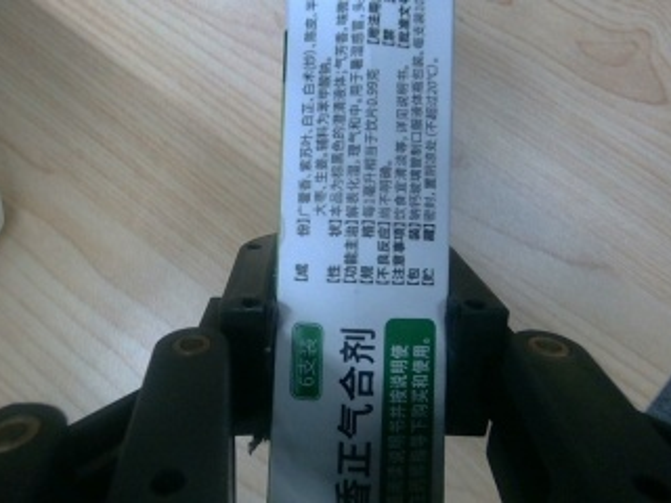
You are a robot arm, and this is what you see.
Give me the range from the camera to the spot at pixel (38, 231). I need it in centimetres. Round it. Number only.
16
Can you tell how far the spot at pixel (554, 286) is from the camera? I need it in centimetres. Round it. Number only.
17
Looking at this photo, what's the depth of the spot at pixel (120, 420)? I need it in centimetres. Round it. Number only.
7
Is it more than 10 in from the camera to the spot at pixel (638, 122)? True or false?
False.
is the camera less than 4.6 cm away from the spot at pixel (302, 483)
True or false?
False.
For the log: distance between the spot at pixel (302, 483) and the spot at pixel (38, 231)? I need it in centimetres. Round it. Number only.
14
